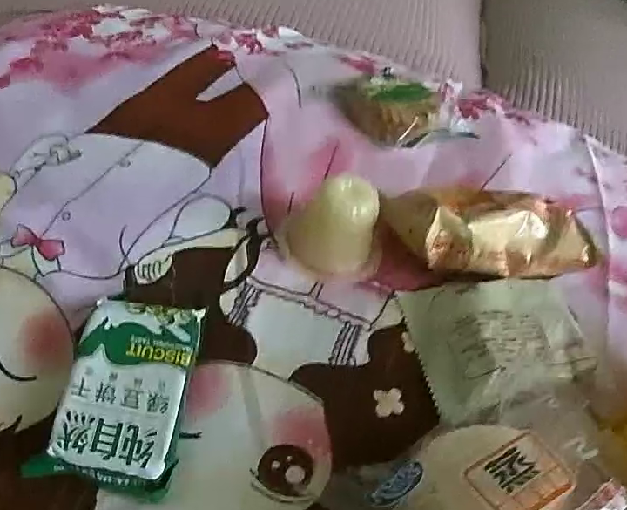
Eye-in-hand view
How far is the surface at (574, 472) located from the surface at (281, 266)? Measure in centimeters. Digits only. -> 14.3
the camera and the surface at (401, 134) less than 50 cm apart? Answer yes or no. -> Yes.
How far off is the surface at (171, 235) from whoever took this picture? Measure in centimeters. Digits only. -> 22.7
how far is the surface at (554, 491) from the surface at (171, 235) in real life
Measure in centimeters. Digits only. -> 17.9
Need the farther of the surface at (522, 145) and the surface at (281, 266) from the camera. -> surface at (522, 145)
